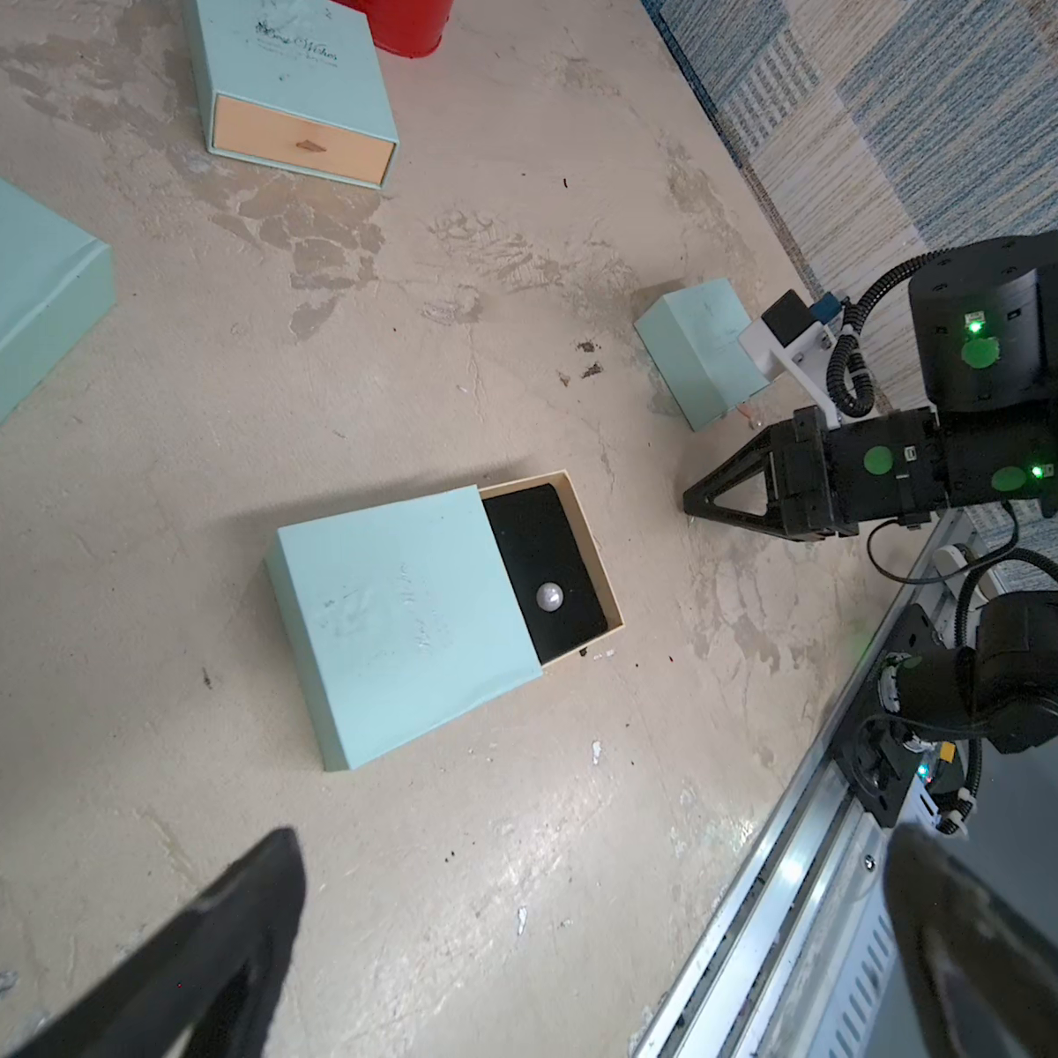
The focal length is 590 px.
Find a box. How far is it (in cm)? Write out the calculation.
Location: (294, 104)
Endpoints: (197, 93), (385, 93)
Size in the image = 385 − 197 = 188 px
True size ≈ 9.3 cm
Depth = focal length × true size / size in the image = 590 × 9.3 / 188 = 29.2 cm
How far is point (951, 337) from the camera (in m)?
0.272
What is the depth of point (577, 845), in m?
0.292
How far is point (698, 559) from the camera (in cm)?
40.6
